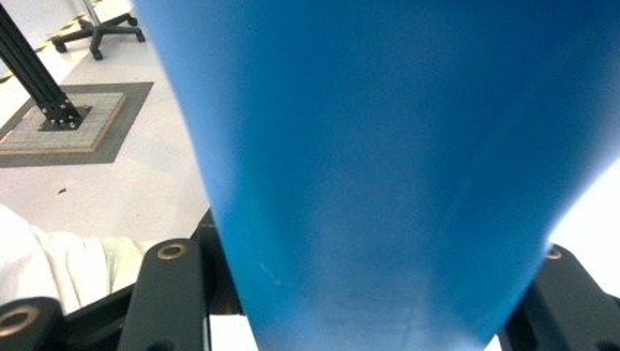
1. How far off is pixel column 475, row 302 from whoever took this picture?
Looks like 6.2 centimeters.
2. Give an estimate of the distance between the blue bottle at column 366, row 146 and pixel column 51, row 310.
Close to 6.7 centimeters.
3. What distance is there between pixel column 475, row 302 and pixel column 125, row 186?
Around 139.0 centimeters.
4. Find the real distance, not the image one, between pixel column 142, row 54 and pixel column 133, row 151.
About 93.4 centimeters apart.
5. Does pixel column 214, row 303 or pixel column 125, row 186 sit farther from the camera?
Pixel column 125, row 186, I'd say.
